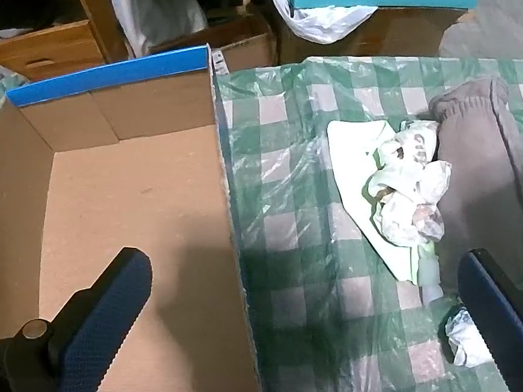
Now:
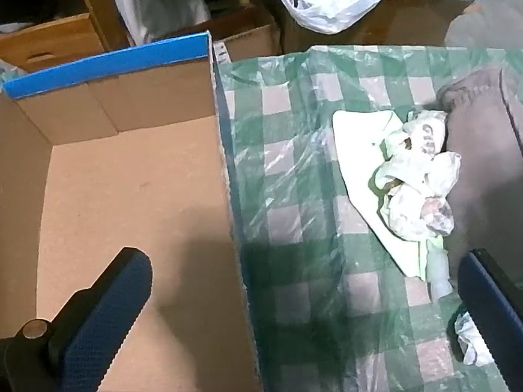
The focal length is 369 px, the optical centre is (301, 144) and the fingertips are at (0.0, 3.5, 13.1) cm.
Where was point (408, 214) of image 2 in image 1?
[400, 221]
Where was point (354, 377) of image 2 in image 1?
[348, 378]
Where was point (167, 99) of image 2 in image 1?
[167, 109]
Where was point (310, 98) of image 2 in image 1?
[306, 108]
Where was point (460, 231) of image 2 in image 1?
[450, 237]
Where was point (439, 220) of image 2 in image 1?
[430, 226]
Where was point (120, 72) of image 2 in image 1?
[122, 82]
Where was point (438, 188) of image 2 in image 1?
[429, 195]
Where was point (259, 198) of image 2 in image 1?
[257, 205]
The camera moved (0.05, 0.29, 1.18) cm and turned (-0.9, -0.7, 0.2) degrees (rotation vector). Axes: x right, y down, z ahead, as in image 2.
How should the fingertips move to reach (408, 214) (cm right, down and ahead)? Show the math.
Match in image 1: (400, 221)
Lens distortion: small
Without the rotation = (400, 221) rotated by (0.9, 0.7, -0.2) degrees = (405, 215)
Parallax in x = 405 - 408 = -3 px, too small to triangulate
Depth by eye ≈ 28.7 cm
Right of the camera ≈ 8.6 cm
Down from the camera ≈ 5.7 cm
From the fingertips = (right, down, depth) - fingertips = (8.6, 5.7, 28.7) - (0.0, 3.5, 13.1) = (8.6, 2.2, 15.6) cm
Between the fingers? no
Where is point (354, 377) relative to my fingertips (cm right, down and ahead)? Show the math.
Match in image 1: (348, 378)
Lens distortion: too large to triangulate
Depth by eye ≈ 23.8 cm
Right of the camera ≈ 4.0 cm
Down from the camera ≈ 17.8 cm
From the fingertips = (right, down, depth) - fingertips = (4.0, 17.8, 23.8) - (0.0, 3.5, 13.1) = (4.0, 14.3, 10.7) cm
Between the fingers? no
